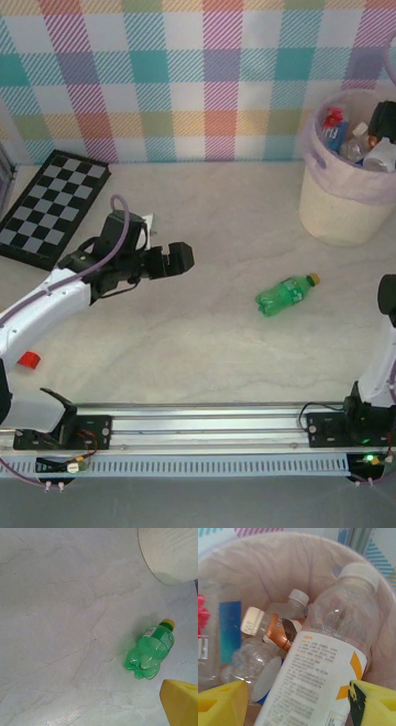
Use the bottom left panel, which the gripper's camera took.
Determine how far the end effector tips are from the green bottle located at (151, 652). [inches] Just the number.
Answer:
9.6
